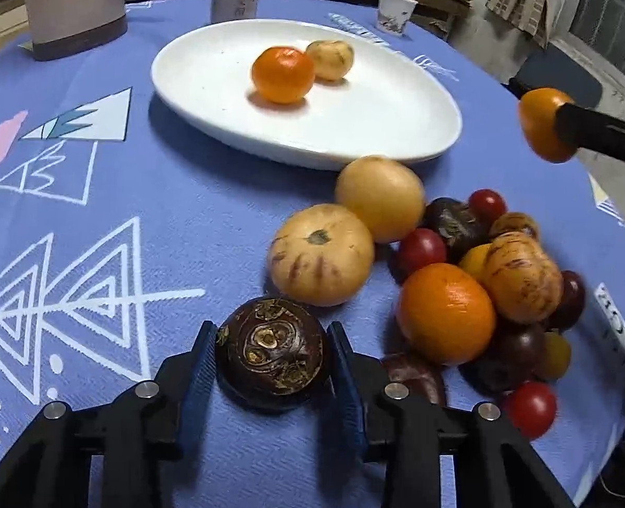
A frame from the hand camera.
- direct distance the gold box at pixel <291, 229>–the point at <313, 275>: Not in view.
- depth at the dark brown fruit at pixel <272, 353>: 102 mm.
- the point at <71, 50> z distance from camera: 270 mm.
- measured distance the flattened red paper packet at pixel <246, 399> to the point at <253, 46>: No flattened red paper packet in view.
